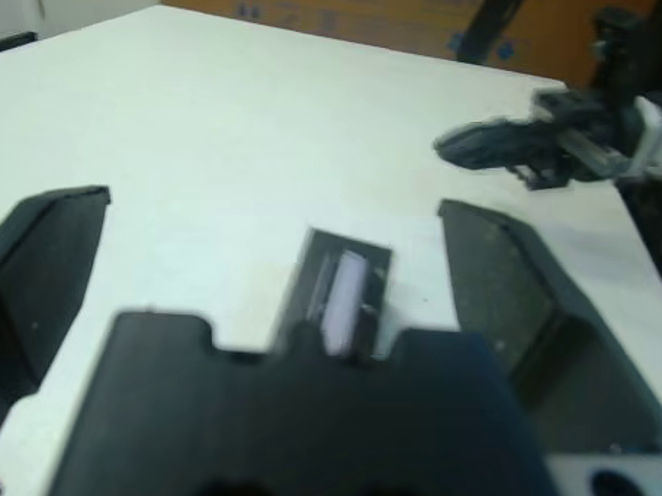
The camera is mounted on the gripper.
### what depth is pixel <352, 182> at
About 43.4 centimetres.

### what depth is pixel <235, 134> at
About 48.2 centimetres.

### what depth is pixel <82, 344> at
About 24.1 centimetres.

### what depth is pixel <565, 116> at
About 32.0 centimetres.

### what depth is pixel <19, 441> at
About 19.3 centimetres.

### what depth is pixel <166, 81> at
About 58.1 centimetres.

